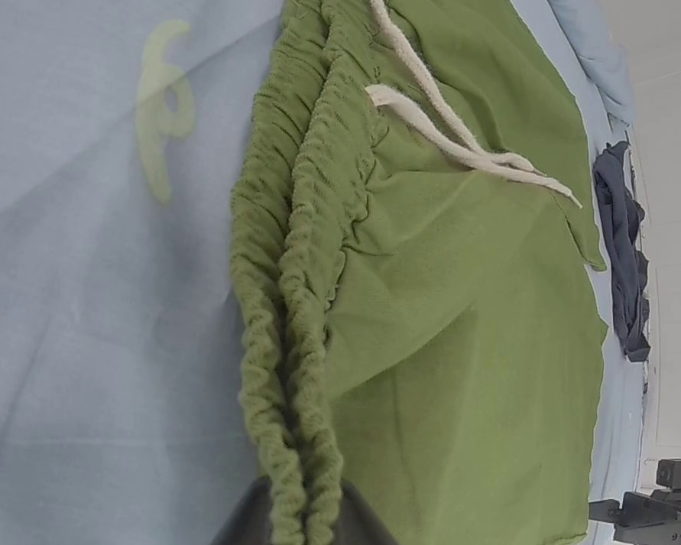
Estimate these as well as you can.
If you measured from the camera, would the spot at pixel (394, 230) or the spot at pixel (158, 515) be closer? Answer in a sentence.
Pretty sure it's the spot at pixel (158, 515).
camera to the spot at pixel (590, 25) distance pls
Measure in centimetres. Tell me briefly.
Estimated at 67 centimetres.
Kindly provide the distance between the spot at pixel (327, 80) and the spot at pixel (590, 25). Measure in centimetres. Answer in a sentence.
The distance is about 88 centimetres.
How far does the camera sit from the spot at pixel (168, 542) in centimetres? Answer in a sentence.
That's 9 centimetres.
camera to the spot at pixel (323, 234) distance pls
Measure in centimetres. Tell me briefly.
10 centimetres from the camera.
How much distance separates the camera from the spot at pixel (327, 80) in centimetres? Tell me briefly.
About 12 centimetres.
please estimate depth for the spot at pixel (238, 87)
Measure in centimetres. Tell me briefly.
Roughly 12 centimetres.
